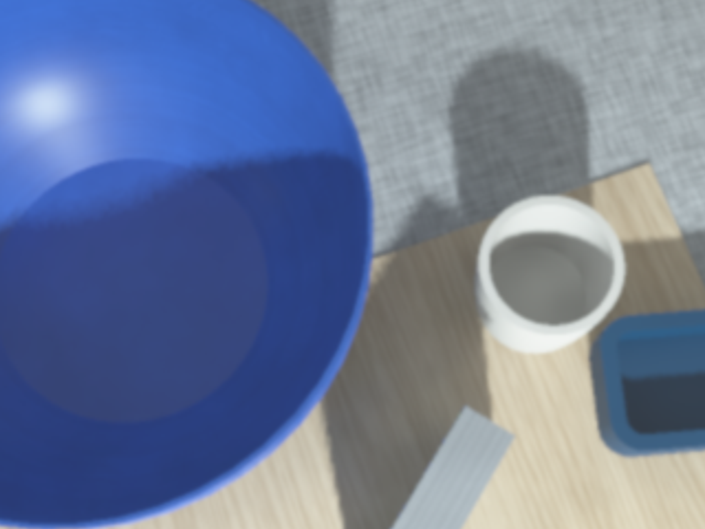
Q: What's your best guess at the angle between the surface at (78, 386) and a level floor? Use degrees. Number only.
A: 0
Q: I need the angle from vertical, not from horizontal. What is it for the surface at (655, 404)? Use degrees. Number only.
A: 90
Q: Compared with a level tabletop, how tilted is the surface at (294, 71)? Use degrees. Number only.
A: 81
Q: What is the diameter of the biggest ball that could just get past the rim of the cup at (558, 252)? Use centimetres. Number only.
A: 4.9
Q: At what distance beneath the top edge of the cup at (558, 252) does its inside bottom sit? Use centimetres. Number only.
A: 4.3
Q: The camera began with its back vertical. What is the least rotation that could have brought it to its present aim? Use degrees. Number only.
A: 73
